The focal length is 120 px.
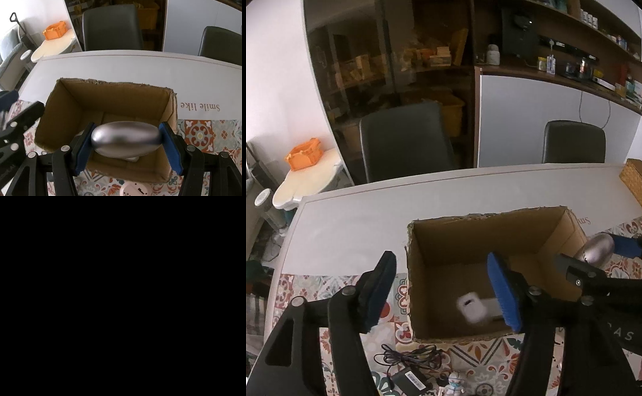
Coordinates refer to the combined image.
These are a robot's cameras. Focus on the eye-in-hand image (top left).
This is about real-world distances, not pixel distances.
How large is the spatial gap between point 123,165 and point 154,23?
109.7cm

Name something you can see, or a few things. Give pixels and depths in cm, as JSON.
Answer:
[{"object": "patterned mat", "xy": [226, 135], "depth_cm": 25.8}]

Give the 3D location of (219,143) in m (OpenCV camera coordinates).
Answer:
(0.283, 0.137, 0.252)

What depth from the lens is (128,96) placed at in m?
0.23

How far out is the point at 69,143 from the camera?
29.1cm

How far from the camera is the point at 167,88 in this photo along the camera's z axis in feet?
0.63

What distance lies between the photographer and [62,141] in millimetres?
265

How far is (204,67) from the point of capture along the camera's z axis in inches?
16.04

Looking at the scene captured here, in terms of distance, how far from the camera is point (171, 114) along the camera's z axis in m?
0.19

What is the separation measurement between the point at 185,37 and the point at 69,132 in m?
0.98

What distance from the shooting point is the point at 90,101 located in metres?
0.29

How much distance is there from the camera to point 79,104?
324 mm

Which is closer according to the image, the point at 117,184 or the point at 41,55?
the point at 117,184

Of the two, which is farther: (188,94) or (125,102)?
(188,94)

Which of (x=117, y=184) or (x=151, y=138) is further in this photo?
(x=117, y=184)

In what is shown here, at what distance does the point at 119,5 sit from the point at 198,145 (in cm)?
82.7

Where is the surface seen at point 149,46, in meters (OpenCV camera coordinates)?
(0.281, -0.519, 1.140)

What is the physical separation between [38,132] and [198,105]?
1.388 feet
